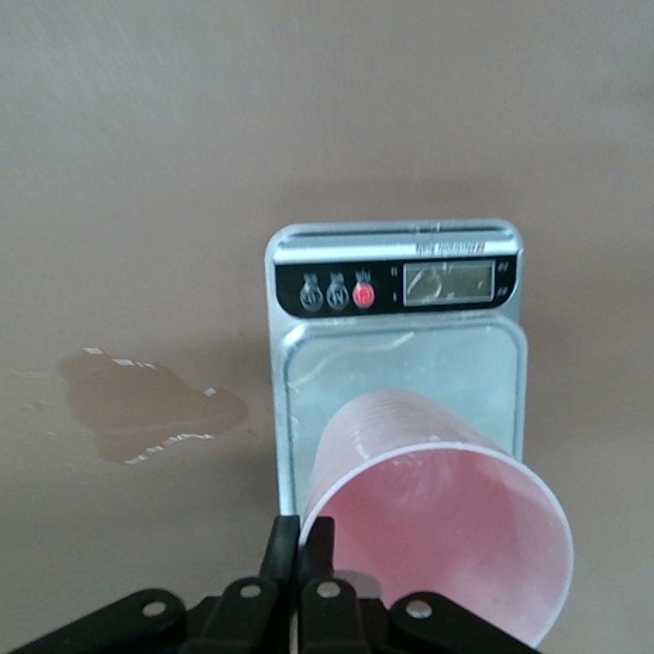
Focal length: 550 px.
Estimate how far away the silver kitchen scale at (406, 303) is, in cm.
31.0
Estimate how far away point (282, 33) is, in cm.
28.1
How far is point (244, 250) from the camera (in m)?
0.305
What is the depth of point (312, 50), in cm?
28.5
